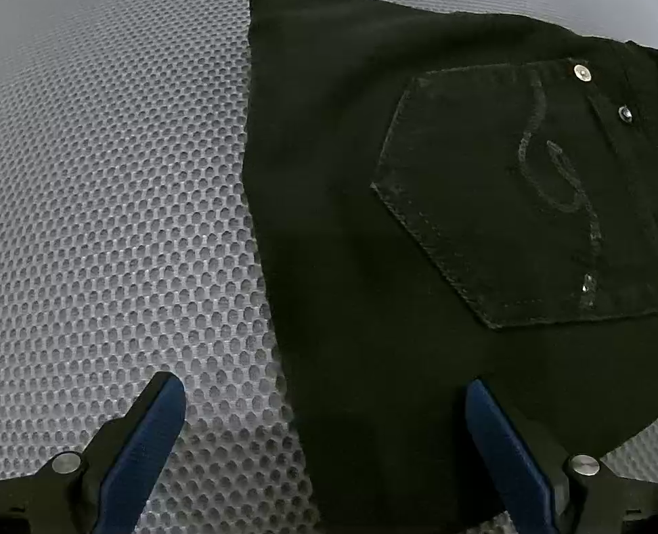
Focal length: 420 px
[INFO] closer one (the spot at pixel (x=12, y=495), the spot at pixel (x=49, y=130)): spot at pixel (x=12, y=495)
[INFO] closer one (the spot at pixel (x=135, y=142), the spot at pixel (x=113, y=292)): spot at pixel (x=113, y=292)
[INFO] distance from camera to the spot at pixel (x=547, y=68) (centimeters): 16.6
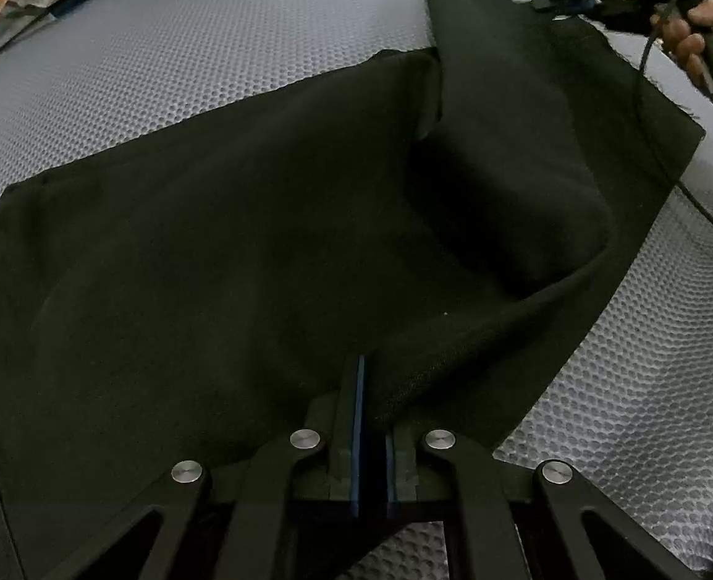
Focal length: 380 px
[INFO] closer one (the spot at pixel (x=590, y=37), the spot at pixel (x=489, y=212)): spot at pixel (x=489, y=212)
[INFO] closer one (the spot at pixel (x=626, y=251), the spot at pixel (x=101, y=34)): spot at pixel (x=626, y=251)
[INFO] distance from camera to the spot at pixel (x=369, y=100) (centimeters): 17.7
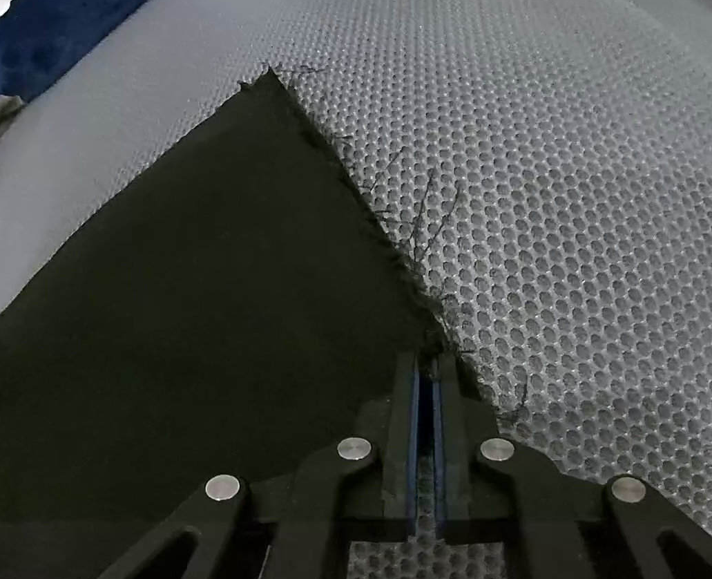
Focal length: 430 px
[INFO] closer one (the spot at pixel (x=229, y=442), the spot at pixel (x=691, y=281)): spot at pixel (x=691, y=281)
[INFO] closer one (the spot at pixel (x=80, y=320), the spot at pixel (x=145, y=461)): spot at pixel (x=145, y=461)
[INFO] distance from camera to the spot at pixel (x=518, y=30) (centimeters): 18.2
